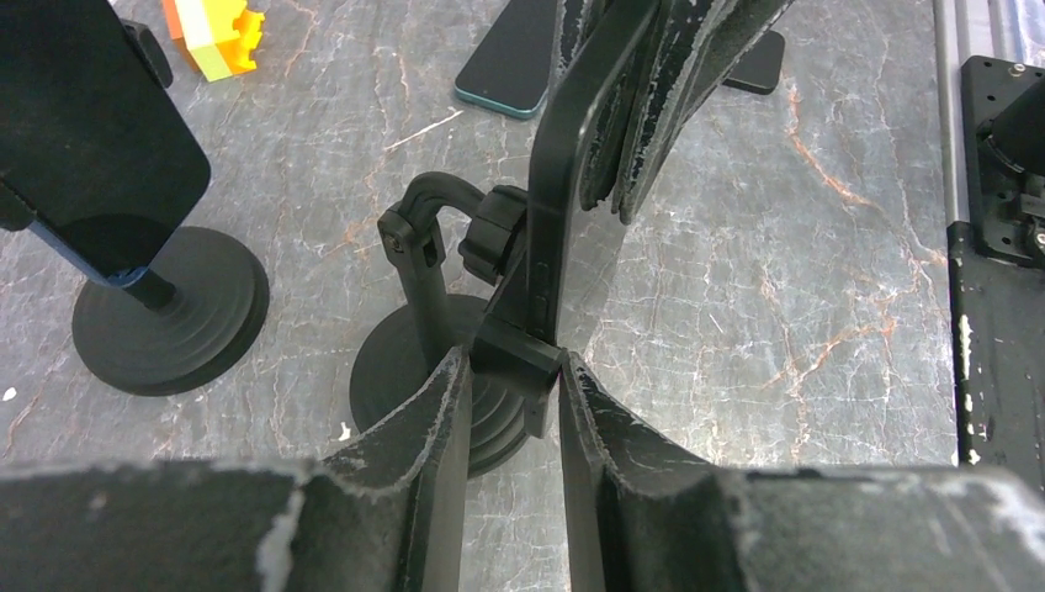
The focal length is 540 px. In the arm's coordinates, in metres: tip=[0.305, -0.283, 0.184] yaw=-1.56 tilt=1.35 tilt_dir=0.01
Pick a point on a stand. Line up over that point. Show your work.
Stand: pixel (164, 332)
Spot straight below the gripper: (523, 364)
Error right in the image ≈ -0.219 m
Error up in the image ≈ 0.076 m
Image right, in the arm's axes = (cos(yaw), sin(yaw)) = (cos(-1.56), sin(-1.56)) = (0.011, -1.000)
Image up, in the arm's axes = (-sin(yaw), cos(yaw)) = (1.000, 0.011)
Move = error right × image right + error up × image up = -0.219 × (0.011, -1.000) + 0.076 × (1.000, 0.011) = (0.074, 0.220) m
New position = tip + move = (0.305, -0.283) + (0.074, 0.220) = (0.379, -0.063) m
Distance to move = √(0.074² + 0.220²) = 0.232 m
Lined up before moving (within 0.02 m)? 0.232 ≥ 0.02, so no
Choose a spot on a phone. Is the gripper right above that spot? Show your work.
Phone: pixel (502, 79)
Spot straight below the gripper: (523, 364)
Error right in the image ≈ -0.021 m
Error up in the image ≈ 0.292 m
Image right, in the arm's axes = (cos(yaw), sin(yaw)) = (cos(-1.56), sin(-1.56)) = (0.011, -1.000)
Image up, in the arm's axes = (-sin(yaw), cos(yaw)) = (1.000, 0.011)
Move = error right × image right + error up × image up = -0.021 × (0.011, -1.000) + 0.292 × (1.000, 0.011) = (0.292, 0.024) m
New position = tip + move = (0.305, -0.283) + (0.292, 0.024) = (0.597, -0.259) m
Distance to move = √(0.292² + 0.024²) = 0.293 m
Lined up (within 0.02 m)? 0.293 ≥ 0.02, so no
